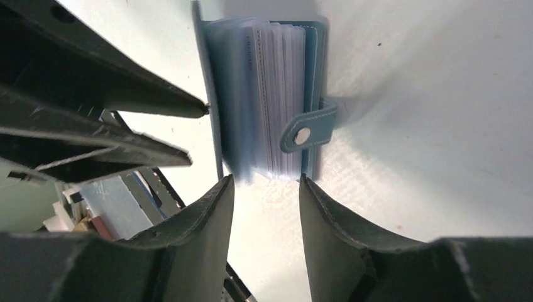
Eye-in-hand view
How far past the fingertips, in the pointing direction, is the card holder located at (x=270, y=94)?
1.4 in

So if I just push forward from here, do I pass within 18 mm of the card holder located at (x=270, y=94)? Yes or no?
no

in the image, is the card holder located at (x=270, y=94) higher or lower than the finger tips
higher

